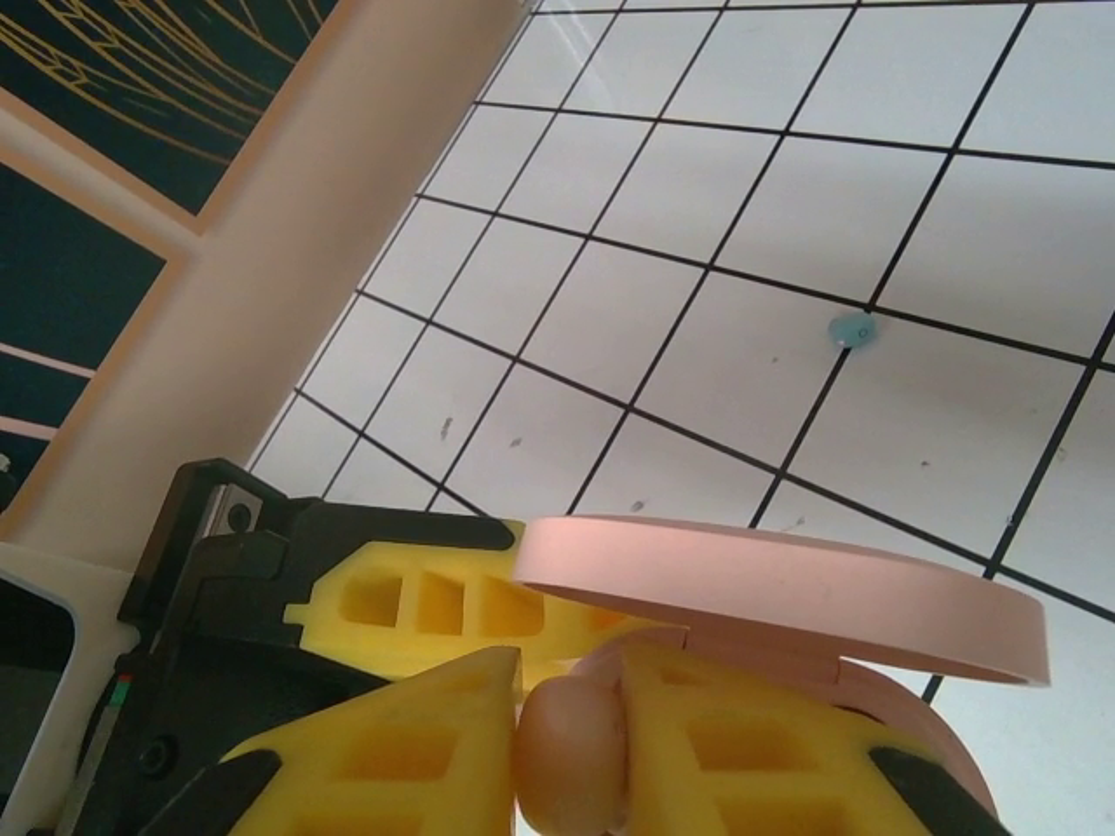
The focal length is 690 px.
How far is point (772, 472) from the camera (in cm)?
35.4
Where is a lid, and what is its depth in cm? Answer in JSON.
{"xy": [784, 593], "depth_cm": 6.4}
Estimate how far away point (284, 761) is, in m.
0.06
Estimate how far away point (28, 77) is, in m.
0.46
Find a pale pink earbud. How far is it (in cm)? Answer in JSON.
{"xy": [572, 763], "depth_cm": 7.2}
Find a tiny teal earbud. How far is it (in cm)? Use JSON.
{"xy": [851, 330], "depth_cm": 35.4}
